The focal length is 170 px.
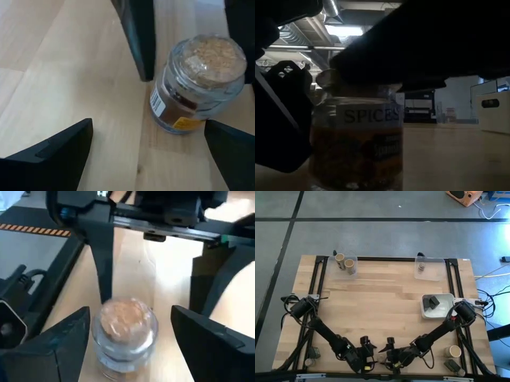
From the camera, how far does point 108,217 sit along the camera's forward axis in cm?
11.0

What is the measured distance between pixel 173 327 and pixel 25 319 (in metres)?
0.119

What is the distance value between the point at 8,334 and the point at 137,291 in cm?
11.9

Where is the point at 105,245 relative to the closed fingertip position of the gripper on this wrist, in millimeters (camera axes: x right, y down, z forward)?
(-16, -46, 6)

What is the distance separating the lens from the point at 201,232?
13.5 cm

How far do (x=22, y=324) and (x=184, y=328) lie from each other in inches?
4.27

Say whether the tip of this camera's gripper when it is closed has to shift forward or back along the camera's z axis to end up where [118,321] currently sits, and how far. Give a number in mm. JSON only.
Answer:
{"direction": "back", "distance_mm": 19}

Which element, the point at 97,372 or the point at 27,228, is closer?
the point at 97,372

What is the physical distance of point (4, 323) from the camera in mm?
103

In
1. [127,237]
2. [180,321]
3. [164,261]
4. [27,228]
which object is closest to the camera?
[180,321]

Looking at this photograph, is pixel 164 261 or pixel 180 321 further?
pixel 164 261

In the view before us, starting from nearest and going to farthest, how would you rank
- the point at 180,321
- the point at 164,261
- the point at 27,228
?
the point at 180,321 → the point at 164,261 → the point at 27,228

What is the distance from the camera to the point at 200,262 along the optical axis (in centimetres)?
16.0

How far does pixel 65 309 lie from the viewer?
0.159 m

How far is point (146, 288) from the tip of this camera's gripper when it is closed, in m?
0.079

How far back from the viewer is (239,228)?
136 mm

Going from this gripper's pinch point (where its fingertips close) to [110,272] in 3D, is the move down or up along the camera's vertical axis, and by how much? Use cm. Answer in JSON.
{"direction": "up", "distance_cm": 2.9}

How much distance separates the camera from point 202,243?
0.813 feet

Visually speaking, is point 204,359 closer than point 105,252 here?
Yes

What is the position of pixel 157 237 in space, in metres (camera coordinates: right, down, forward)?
(0.024, -0.041, 0.144)

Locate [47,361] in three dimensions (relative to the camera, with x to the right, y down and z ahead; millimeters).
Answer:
(-26, 24, 53)

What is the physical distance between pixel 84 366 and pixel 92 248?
0.088 meters

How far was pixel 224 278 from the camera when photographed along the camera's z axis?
0.134 m

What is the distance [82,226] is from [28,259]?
1.347m

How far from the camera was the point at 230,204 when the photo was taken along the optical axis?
0.349 meters

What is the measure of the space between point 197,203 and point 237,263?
0.171 feet

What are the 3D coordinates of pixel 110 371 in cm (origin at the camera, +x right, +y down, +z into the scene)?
(-1.3, 6.3, 12.5)
